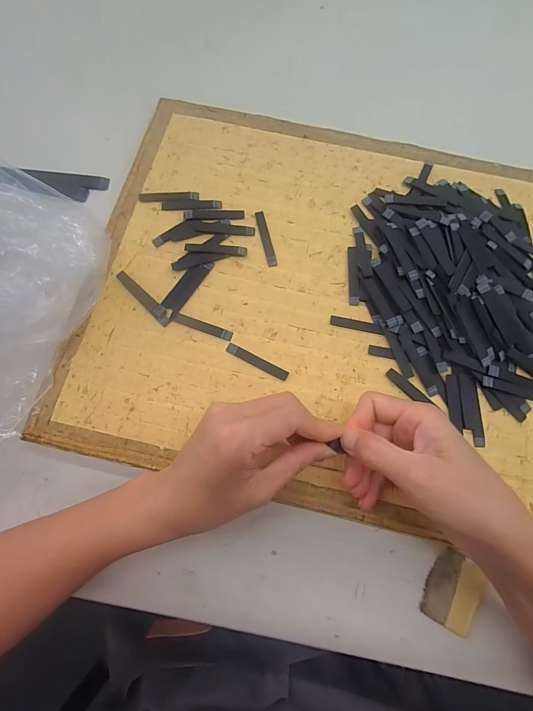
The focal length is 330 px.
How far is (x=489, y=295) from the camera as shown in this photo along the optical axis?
0.300 m

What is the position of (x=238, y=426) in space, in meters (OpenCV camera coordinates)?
(-0.017, 0.043, 0.200)

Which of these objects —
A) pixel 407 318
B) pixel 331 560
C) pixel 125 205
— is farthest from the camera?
pixel 125 205

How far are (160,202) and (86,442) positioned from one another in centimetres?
24.3

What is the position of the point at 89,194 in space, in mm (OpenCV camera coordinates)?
(-193, -176, 358)

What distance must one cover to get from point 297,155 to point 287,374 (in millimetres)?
243

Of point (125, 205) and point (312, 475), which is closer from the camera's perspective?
point (312, 475)

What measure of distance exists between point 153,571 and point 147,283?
0.816 ft

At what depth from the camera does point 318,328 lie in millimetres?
306

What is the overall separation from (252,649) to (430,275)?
1.265 ft

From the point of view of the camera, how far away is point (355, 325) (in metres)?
0.309

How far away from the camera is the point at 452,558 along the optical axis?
0.268 m

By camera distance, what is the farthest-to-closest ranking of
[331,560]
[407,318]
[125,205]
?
[125,205] → [407,318] → [331,560]

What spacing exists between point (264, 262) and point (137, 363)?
0.153 meters

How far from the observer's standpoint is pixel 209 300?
313 mm

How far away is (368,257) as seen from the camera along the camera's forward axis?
319 millimetres

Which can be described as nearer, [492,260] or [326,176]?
[492,260]

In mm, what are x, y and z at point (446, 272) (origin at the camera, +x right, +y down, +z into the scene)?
(167, -77, 304)

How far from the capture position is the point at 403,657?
0.248 metres

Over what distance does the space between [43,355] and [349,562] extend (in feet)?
1.030

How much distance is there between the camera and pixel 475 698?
1.222 ft

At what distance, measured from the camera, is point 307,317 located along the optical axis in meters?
0.309

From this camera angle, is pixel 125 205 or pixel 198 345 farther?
pixel 125 205
